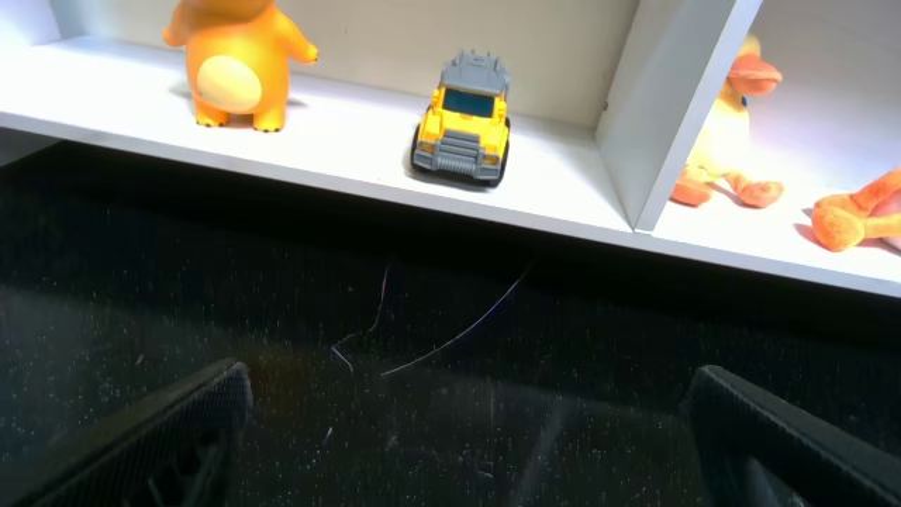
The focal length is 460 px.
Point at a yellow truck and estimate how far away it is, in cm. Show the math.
Pixel: (462, 120)
Endpoints: (428, 106), (508, 125)
Size in the image = √((508 − 428)² + (125 − 106)²) = 82 px
Actual size ≈ 5.3 cm
Distance from the camera = focal length × actual size / size in the image = 460 × 5.3 / 82 = 29.7 cm
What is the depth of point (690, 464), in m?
0.266
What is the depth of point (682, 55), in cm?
26.4
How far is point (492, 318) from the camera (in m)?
0.344
